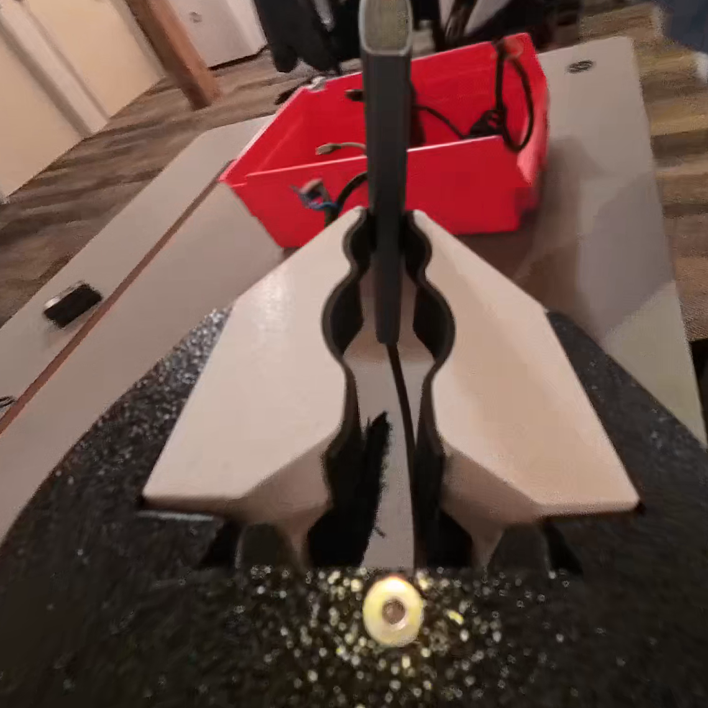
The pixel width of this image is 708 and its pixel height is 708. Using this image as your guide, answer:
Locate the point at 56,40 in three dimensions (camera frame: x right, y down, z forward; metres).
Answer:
(-2.456, -2.601, 3.897)

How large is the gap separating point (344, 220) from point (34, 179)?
4668 mm

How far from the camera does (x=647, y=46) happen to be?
1909mm

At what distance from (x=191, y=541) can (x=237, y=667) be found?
0.66 inches

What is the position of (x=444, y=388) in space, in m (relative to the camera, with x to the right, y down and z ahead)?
(0.014, 0.005, 0.081)

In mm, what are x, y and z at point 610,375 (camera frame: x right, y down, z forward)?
(42, 3, 81)

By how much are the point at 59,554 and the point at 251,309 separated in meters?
0.047

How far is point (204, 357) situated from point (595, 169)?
473 millimetres

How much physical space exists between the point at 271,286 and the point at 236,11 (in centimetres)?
486.9

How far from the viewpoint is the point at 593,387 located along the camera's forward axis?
0.261ft

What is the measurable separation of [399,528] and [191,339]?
24.7 cm

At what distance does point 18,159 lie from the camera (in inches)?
149.02

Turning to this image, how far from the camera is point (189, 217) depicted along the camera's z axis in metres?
0.699

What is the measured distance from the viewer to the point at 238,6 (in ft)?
12.789

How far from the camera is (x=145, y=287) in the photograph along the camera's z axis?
24.05 inches

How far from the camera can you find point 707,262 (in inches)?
45.63

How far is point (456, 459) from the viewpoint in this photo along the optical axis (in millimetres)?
72

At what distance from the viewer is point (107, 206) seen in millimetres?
2902
